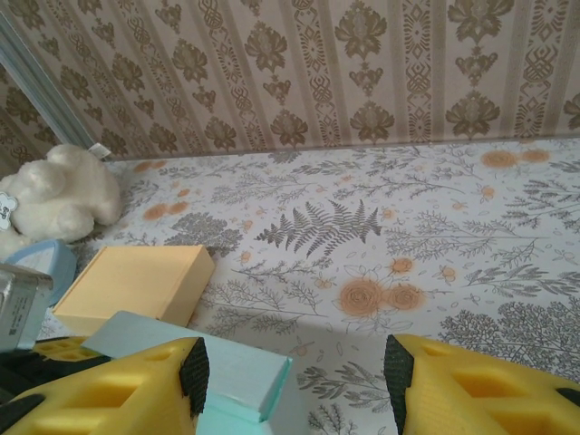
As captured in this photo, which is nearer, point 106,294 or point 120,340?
point 120,340

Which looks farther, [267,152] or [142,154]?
[142,154]

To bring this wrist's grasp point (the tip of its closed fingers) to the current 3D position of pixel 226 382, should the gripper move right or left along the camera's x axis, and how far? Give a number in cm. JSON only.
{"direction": "left", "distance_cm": 4.0}

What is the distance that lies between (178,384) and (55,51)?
2.601 feet

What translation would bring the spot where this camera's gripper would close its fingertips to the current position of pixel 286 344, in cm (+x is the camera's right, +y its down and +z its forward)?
(-0.7, 8.5, 24.0)

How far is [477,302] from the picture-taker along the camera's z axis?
0.32m

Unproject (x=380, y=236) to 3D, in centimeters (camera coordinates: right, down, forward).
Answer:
(10.0, 2.2, 40.4)

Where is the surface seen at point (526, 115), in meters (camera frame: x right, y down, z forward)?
(0.317, -0.138, 0.475)

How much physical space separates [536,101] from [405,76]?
6.79 inches

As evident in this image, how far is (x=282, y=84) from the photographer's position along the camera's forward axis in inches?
21.93

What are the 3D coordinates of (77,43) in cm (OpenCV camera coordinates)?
(-38.5, -31.0, 62.5)

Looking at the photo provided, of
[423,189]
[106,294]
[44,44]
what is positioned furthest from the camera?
[44,44]

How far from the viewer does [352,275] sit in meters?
0.37

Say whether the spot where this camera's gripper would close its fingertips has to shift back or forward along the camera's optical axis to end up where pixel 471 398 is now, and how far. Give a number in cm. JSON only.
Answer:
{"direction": "back", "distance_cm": 3.3}

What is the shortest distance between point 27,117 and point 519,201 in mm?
855

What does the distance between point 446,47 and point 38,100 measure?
0.74 m

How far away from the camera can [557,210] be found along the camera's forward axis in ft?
1.21

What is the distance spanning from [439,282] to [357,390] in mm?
130

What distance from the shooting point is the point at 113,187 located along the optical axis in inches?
22.60

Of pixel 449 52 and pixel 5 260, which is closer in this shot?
pixel 449 52

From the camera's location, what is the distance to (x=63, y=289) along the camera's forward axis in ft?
1.51

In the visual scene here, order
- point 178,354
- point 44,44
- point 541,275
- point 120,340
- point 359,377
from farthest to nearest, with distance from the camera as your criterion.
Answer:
point 44,44, point 541,275, point 359,377, point 120,340, point 178,354

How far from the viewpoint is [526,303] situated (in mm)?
303

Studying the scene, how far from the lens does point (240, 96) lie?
0.60m

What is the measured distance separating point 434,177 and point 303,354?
0.927 ft

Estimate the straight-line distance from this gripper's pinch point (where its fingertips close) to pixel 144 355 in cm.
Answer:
3.8

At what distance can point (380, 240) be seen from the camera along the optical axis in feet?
1.31
